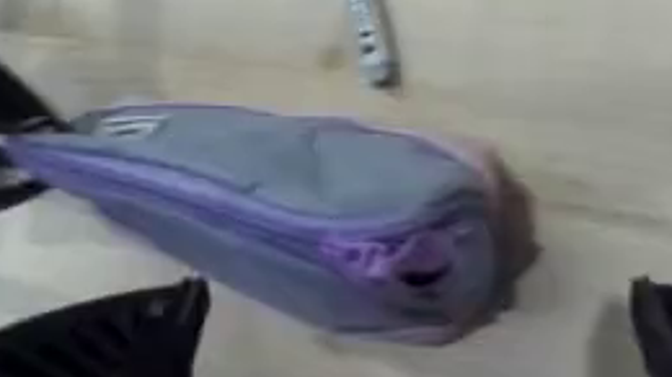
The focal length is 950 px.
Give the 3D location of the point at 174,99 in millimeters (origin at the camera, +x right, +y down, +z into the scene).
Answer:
(-80, -45, 485)

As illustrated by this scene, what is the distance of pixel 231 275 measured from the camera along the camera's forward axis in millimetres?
370

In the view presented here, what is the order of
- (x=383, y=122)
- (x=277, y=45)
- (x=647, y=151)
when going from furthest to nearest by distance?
(x=277, y=45) → (x=383, y=122) → (x=647, y=151)

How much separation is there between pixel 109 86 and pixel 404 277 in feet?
0.82

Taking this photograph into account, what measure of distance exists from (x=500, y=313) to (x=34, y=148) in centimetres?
19.7

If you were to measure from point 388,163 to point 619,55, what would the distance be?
9.9cm

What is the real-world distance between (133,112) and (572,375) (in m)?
0.21

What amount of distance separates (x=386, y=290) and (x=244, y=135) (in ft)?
0.28

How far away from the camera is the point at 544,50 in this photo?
373 millimetres

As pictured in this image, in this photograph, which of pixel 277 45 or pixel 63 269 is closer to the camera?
pixel 277 45

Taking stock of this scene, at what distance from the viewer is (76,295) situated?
511 millimetres

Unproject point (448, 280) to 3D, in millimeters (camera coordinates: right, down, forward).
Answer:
(41, 33, 337)

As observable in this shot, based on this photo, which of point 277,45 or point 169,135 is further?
point 277,45

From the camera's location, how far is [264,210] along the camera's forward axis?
0.32 metres

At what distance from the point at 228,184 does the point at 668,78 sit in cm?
16.5

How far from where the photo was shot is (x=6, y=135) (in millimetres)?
409

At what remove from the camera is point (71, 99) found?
0.53 m

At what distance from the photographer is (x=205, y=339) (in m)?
0.46

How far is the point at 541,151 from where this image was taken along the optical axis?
0.37 metres

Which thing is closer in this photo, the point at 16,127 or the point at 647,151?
the point at 647,151

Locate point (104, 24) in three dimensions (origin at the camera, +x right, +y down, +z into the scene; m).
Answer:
(-0.123, -0.088, 0.521)

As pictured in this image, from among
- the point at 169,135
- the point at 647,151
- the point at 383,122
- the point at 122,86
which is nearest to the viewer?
the point at 647,151

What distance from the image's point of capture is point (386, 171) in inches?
13.26
